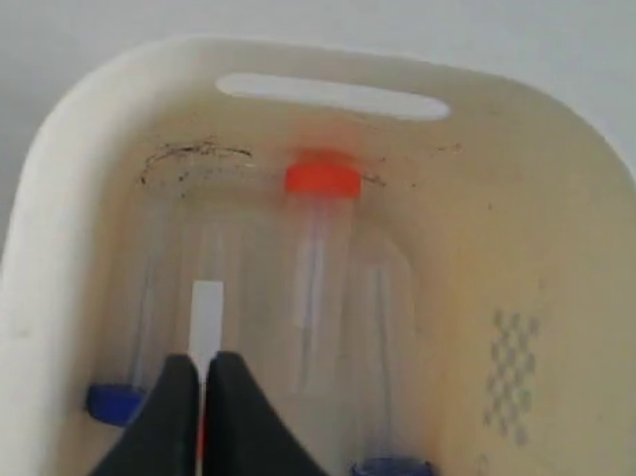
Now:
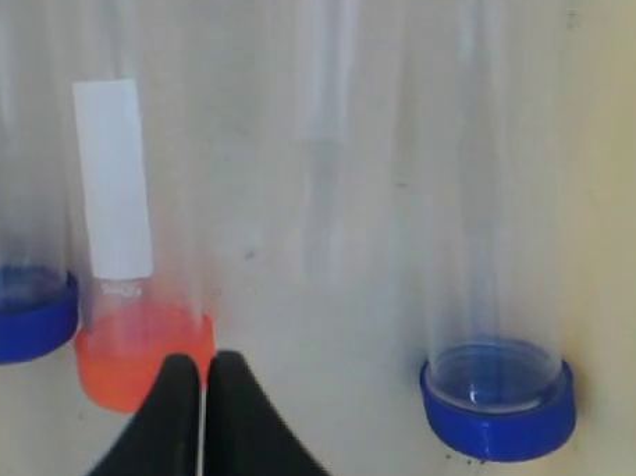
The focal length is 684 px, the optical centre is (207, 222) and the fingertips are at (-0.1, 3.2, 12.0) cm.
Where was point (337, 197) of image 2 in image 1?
[311, 358]
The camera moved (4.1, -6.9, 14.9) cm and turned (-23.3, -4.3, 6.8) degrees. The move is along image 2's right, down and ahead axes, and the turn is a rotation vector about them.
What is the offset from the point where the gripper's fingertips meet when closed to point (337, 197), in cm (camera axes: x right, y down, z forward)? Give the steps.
In image 1: (311, 358)
Lens distortion: small
Corrected for the turn = (311, 358) rotated by (23.3, 4.3, -6.8) degrees = (365, 59)
Disparity in y = 59 − 197 = -138 px
Pixels from centre = 59 − 222 = -163 px
Depth = (focal length × move down − pixels from centre × move ahead) ÷ disparity = (684 × (-6.9) − (-163) × 14.9) ÷ (-138) = (-4719.6 − (-2428.7)) ÷ (-138) = -2290.9 ÷ (-138) = 16.6 cm
Right of the camera = (x − centre x) × depth ÷ focal length = (337 − 207) × 16.6 ÷ 684 = 3.2 cm
Down from the camera = (y − centre y) × depth ÷ focal length = (197 − 222) × 16.6 ÷ 684 = -0.6 cm
Offset = (right, down, depth) − fingertips = (3.2, -0.6, 16.6) − (-0.1, 3.2, 12.0) = (3.3, -3.8, 4.6) cm
Between the fingers? no
